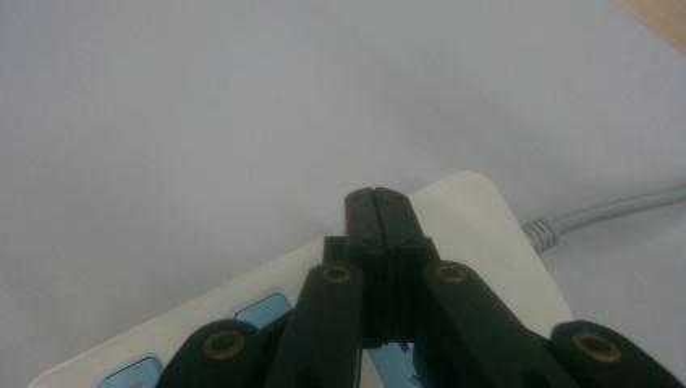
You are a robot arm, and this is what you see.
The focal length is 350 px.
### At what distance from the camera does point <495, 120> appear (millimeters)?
172 millimeters.

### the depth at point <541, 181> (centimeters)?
16.6 centimeters.

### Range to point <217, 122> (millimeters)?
161 millimeters.

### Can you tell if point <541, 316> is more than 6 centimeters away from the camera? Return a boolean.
True

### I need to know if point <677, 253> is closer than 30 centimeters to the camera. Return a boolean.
True

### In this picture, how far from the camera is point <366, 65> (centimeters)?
17.5 centimeters.

